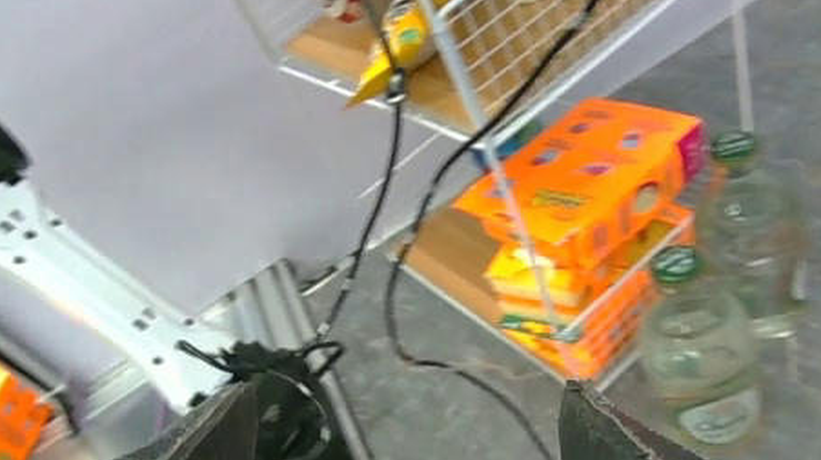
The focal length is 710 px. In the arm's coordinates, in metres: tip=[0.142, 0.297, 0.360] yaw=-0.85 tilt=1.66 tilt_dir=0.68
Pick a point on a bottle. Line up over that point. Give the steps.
Bottle: pixel (696, 340)
Spot straight below the gripper: below the picture
Error right in the picture ≈ 0.078 m
Error up in the picture ≈ 0.177 m
Picture right, in the arm's axes = (cos(yaw), sin(yaw)) = (cos(-0.85), sin(-0.85)) = (0.660, -0.751)
Picture up, in the arm's axes = (-sin(yaw), cos(yaw)) = (0.751, 0.660)
Move = error right × picture right + error up × picture up = 0.078 × (0.660, -0.751) + 0.177 × (0.751, 0.660) = (0.184, 0.058) m
New position = tip + move = (0.142, 0.297) + (0.184, 0.058) = (0.326, 0.355) m
Length of the move = √(0.184² + 0.058²) = 0.193 m
Lined up already (within 0.02 m)? 0.193 ≥ 0.02, so no
